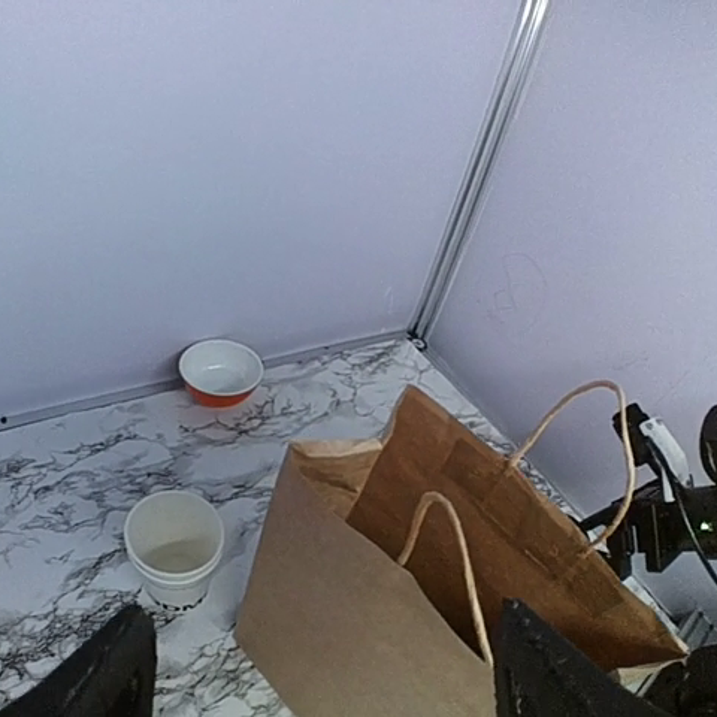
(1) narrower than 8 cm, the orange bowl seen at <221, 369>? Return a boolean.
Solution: False
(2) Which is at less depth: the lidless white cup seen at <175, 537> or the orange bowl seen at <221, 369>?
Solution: The lidless white cup.
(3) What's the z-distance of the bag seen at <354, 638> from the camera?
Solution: Around 27.3 cm.
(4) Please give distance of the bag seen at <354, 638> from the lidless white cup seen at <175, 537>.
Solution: Around 24.6 cm.
